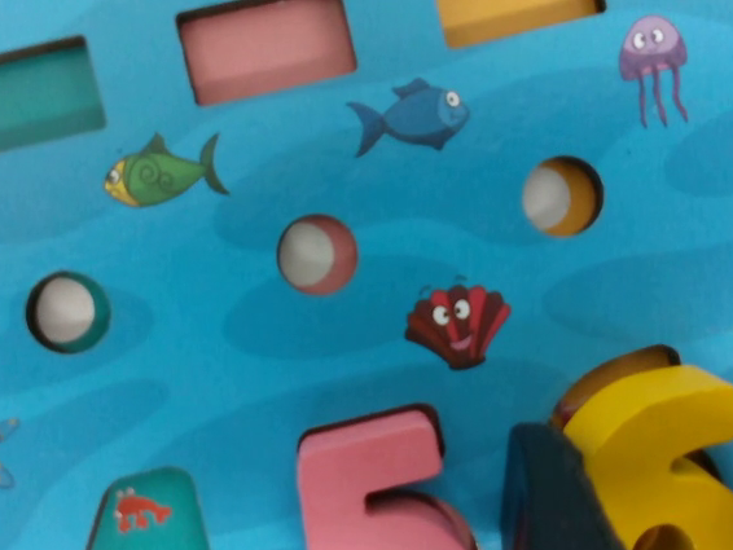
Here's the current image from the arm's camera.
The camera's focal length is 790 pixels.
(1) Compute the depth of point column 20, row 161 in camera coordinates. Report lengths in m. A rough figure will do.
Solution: Depth: 0.12 m.
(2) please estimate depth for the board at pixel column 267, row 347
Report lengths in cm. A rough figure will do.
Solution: I'd say 13 cm.
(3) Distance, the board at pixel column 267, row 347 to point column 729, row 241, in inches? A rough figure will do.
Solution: roughly 3 in
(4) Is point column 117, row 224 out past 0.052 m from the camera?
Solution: Yes.
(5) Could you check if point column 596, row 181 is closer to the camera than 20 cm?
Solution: Yes.
